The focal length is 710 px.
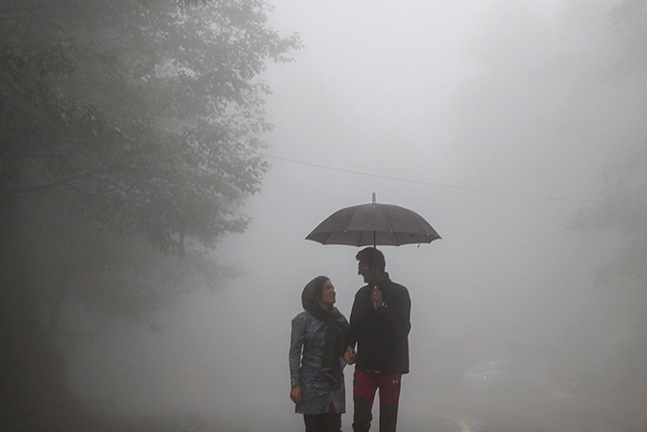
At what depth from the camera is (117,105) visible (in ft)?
41.9

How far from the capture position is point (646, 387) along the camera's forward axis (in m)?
22.9

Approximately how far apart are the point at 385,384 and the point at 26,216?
1415cm

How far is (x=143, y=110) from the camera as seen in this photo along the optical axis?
1289 cm

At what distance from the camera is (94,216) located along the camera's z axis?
16.3m

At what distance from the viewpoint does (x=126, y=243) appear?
19.1m

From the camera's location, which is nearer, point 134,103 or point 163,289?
point 134,103

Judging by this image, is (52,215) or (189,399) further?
(189,399)

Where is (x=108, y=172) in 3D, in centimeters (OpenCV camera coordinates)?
(-389, -78, 1272)

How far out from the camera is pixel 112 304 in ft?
66.9

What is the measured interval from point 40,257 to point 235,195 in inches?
249

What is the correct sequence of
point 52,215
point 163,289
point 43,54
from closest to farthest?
point 43,54, point 52,215, point 163,289

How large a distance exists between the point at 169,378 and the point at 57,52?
2937 centimetres

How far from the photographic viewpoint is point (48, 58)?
9.34m

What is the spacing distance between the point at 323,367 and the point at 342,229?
115 centimetres

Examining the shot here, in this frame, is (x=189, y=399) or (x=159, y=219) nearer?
(x=159, y=219)

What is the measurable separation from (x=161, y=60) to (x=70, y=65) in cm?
628

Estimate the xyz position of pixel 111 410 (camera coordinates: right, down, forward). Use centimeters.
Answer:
(-585, 534, 1918)

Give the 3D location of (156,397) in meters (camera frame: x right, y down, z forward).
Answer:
(-7.24, 7.86, 30.24)

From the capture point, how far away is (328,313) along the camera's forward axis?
18.9 feet

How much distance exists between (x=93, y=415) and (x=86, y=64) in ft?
25.9

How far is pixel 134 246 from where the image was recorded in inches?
768

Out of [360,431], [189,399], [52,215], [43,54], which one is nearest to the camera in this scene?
[360,431]
